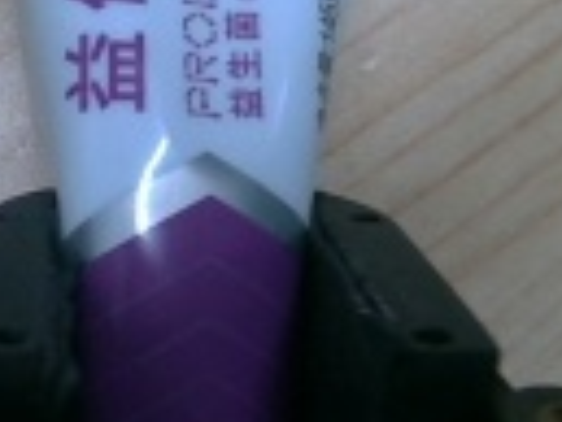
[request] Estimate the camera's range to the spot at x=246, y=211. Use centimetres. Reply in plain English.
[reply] Depth: 8.8 centimetres.
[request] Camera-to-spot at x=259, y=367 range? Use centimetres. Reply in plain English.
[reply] The spot at x=259, y=367 sits about 8.8 centimetres away.
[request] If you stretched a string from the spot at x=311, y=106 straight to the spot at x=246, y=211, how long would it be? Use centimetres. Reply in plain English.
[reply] 1.2 centimetres
